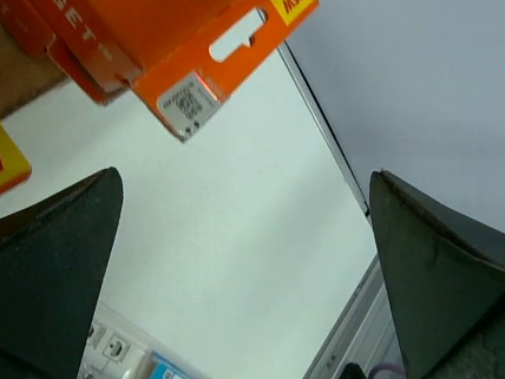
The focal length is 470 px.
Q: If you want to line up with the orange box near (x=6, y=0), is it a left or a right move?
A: left
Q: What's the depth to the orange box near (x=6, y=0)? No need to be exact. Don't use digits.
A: thirteen centimetres
